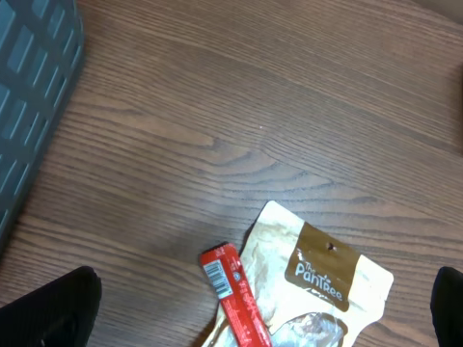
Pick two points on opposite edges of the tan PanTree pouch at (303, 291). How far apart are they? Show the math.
Physical span ≈ 13.8 cm
Endpoints: (242, 254), (363, 327)
Span in pixels = √((363 − 242)² + (327 − 254)²) = 141 px
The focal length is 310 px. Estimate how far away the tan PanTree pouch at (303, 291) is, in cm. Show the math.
Depth = focal length × physical span ÷ span in pixels = 310 × 13.8 ÷ 141 = 30.3 cm
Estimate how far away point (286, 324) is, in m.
0.28
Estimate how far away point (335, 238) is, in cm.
32.7
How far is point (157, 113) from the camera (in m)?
0.31
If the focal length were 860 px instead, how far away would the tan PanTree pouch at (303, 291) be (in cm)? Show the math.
Depth = focal length × physical span ÷ span in pixels = 860 × 13.8 ÷ 141 = 84.2 cm
